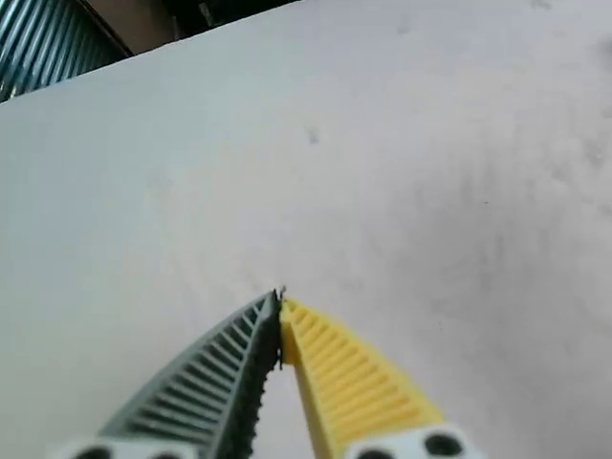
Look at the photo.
**Question:** Tell me the distance between the camera and the point at (577, 41).
**Answer:** 325 millimetres.

**Question:** the point at (394, 382) or the point at (214, 84) nearer to camera
**Answer:** The point at (394, 382).

**Question:** I'd like the distance from the camera to the point at (70, 394).
**Answer:** 301 millimetres.

**Question:** How much farther off is the point at (421, 104) than the point at (433, 324)?
**Answer:** 100 millimetres.

**Question:** distance from camera to the point at (579, 322)?
**Answer:** 219 millimetres.

**Question:** Not the pixel distance, the real one: how far is the point at (394, 382) from the point at (214, 84)?
**Answer:** 426 millimetres.

